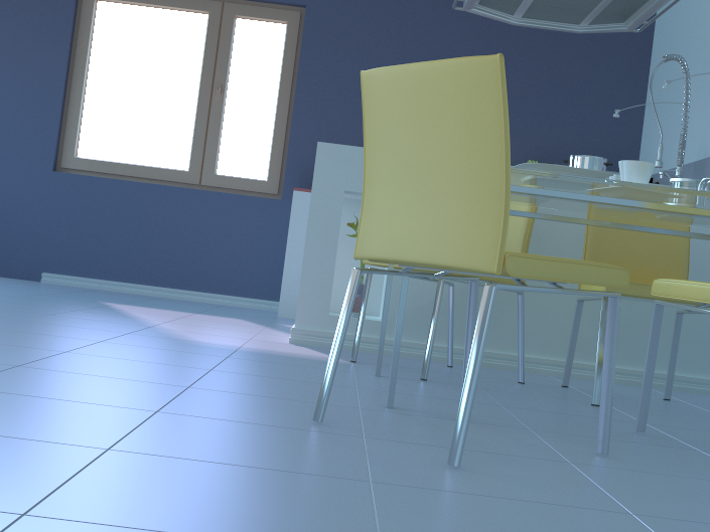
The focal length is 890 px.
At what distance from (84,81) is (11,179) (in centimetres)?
78

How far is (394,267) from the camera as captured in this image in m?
2.93

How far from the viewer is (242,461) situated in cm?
135

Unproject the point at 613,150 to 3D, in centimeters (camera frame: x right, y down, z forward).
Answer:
(166, -74, 574)

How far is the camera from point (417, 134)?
1634 mm

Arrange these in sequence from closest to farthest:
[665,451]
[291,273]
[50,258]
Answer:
[665,451]
[291,273]
[50,258]

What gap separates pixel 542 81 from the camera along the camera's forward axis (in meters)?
5.74

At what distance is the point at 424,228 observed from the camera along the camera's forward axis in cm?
163

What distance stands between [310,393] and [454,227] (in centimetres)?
75

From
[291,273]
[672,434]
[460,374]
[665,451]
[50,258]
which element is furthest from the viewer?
[50,258]

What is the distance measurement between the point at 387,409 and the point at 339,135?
384 centimetres

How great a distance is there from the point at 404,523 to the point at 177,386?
1.00m

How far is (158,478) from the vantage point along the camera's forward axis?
1185mm

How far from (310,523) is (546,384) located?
2183 millimetres

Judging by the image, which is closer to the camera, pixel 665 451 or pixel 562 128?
pixel 665 451

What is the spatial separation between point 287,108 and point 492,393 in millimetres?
3507

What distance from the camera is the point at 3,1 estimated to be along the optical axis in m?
5.68

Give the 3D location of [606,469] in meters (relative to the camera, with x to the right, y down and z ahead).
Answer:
(0.47, 0.38, 1.66)

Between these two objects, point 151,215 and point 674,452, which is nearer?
point 674,452

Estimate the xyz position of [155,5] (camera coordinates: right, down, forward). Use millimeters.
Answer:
(-1290, -1687, 5741)

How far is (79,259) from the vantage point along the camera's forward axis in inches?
223

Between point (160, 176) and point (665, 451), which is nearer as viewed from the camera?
point (665, 451)

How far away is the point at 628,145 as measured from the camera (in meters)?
5.75
